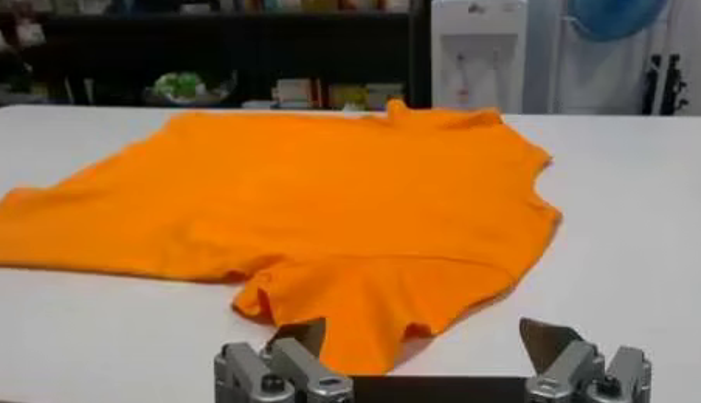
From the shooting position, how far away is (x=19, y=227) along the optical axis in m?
0.508

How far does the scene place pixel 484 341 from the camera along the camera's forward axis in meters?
0.319

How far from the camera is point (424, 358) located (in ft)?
1.021

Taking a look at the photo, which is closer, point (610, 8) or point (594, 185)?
point (594, 185)

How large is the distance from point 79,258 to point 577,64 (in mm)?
1870

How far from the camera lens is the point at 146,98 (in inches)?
86.76

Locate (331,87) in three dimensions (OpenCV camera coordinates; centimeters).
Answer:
(-7.3, -46.2, 208.9)

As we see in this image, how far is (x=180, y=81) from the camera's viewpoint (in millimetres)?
2092

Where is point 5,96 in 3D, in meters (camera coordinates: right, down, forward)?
(-1.576, -0.479, 2.490)

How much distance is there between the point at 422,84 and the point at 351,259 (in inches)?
66.52

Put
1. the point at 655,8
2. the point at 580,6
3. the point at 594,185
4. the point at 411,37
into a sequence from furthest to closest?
the point at 411,37 → the point at 580,6 → the point at 655,8 → the point at 594,185

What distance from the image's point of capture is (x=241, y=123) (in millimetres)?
779

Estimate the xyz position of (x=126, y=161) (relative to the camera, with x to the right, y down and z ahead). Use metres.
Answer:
(-0.275, -0.049, 0.656)

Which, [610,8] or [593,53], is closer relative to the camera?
[610,8]

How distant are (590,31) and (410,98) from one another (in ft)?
2.262

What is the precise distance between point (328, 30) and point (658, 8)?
3.902 ft

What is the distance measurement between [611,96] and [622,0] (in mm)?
600

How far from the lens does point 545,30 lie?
183.2 cm

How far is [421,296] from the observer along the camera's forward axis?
353mm

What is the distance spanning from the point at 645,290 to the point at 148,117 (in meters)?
0.764

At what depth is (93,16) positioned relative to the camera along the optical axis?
2.050 m

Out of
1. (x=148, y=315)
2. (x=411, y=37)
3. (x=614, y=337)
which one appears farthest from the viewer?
(x=411, y=37)

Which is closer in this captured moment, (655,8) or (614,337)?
(614,337)
